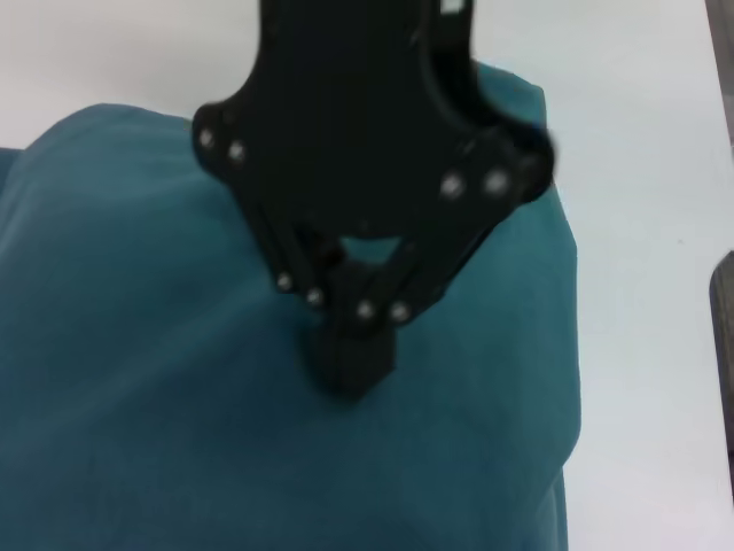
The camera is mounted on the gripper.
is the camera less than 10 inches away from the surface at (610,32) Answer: no
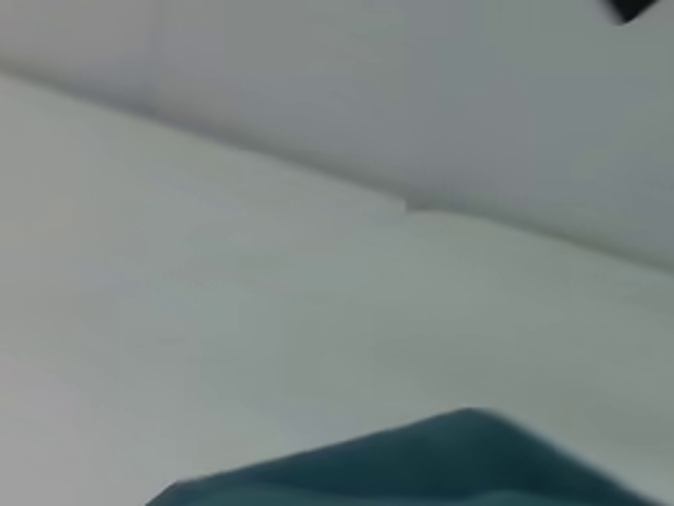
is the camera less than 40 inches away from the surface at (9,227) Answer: yes
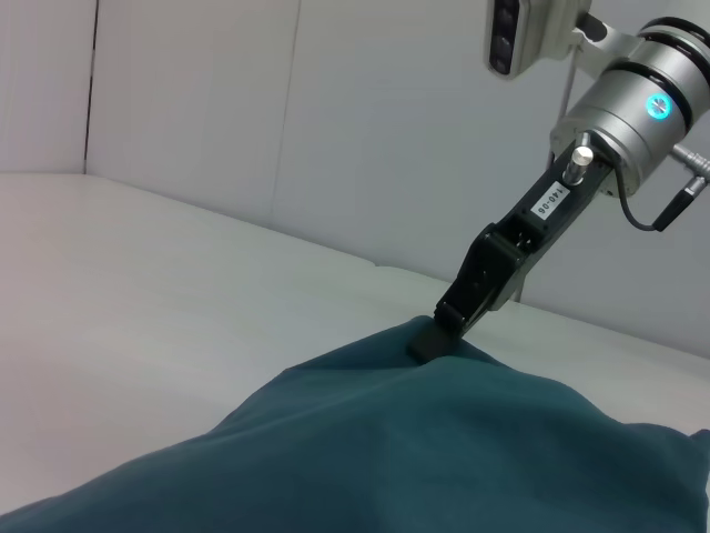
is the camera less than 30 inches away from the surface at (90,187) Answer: no
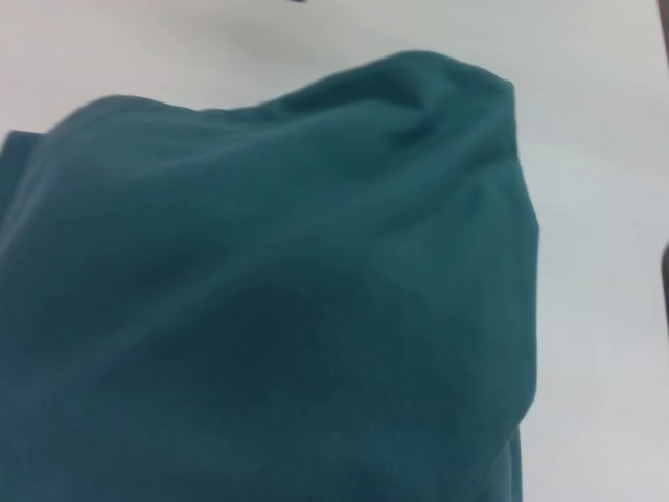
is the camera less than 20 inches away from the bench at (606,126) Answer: yes
